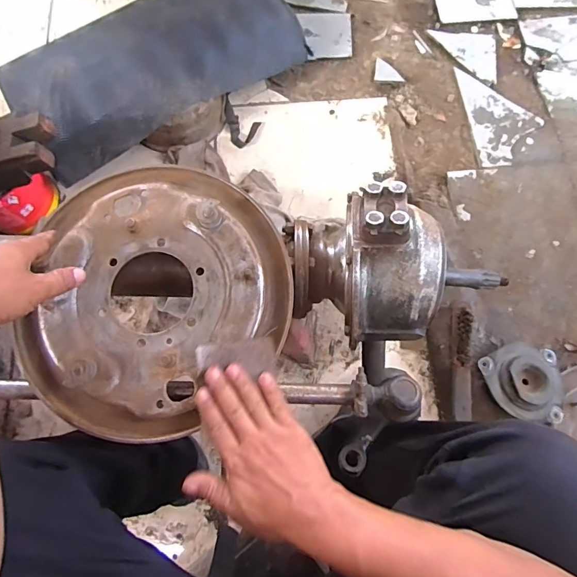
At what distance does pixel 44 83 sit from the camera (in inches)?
30.87

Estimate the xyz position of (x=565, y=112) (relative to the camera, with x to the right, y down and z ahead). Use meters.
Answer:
(0.625, -0.400, 0.928)

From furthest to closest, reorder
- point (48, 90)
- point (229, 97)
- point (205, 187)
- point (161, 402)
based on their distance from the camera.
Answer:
point (229, 97) > point (48, 90) > point (205, 187) > point (161, 402)

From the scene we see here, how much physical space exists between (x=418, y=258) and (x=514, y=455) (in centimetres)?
20.4

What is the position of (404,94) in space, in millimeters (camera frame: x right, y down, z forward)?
(269, -453, 947)

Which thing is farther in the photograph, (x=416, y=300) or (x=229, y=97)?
(x=229, y=97)

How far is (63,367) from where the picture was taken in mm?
427

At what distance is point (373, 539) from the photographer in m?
0.33

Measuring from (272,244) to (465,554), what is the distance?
1.088ft

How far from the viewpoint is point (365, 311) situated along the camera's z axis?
46.4 cm

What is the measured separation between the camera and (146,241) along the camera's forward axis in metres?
0.46

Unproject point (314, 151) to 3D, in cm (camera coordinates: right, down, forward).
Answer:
(5.8, -30.8, 91.0)

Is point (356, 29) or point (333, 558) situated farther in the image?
point (356, 29)

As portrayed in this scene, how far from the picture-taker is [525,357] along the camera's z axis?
2.436 ft

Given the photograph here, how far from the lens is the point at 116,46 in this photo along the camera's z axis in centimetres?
80.3

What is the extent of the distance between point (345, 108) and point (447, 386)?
0.64 m

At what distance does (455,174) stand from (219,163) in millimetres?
510

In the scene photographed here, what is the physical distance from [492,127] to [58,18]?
1.07 metres

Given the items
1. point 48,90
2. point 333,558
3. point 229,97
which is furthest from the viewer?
point 229,97

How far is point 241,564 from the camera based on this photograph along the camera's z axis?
0.52 meters

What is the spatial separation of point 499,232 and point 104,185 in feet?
2.44

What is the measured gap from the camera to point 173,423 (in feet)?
1.44

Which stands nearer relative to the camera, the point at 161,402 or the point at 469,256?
the point at 161,402
